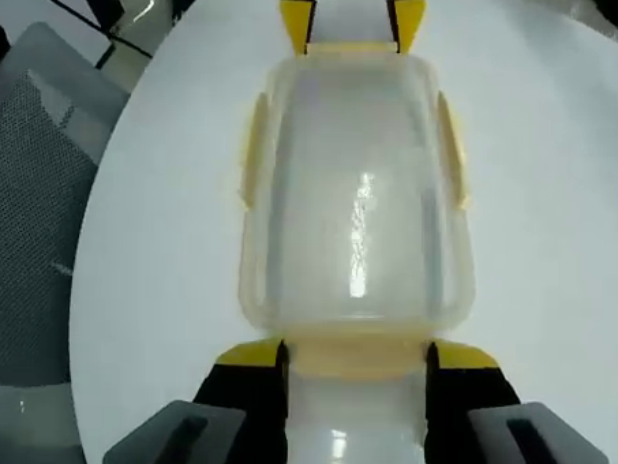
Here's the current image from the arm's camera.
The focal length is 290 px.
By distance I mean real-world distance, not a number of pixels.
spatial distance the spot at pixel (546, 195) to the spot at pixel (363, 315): 182 mm
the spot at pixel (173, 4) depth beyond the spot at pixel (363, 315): 550 mm
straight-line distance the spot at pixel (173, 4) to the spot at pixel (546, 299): 1152 mm
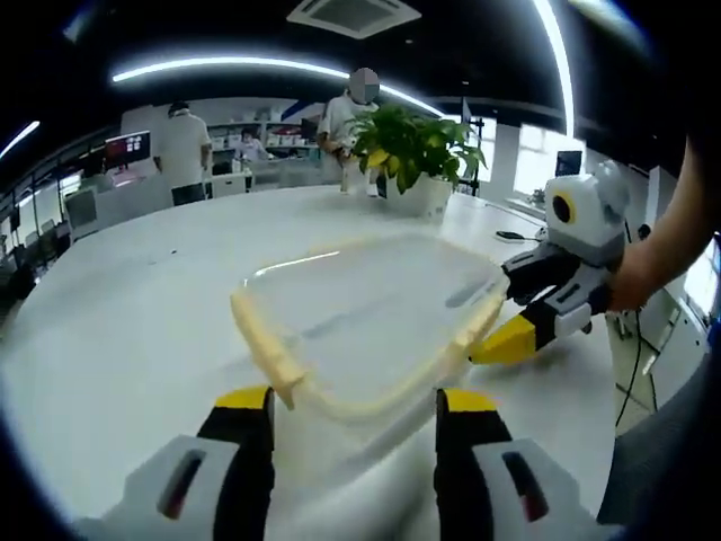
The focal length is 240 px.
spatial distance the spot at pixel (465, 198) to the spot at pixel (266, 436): 1469 mm
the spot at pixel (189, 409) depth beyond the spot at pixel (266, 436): 37 mm
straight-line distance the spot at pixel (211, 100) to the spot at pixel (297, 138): 2325 mm
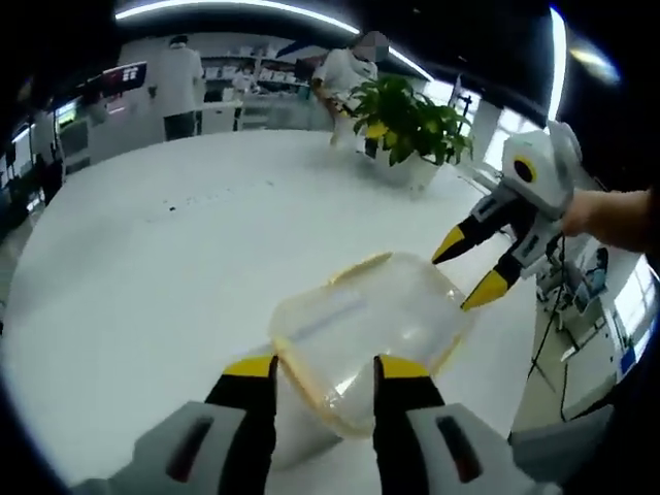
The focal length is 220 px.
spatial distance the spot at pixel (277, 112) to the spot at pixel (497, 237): 2778 mm
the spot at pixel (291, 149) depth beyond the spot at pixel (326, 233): 326 mm
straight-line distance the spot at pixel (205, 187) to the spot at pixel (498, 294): 490 mm
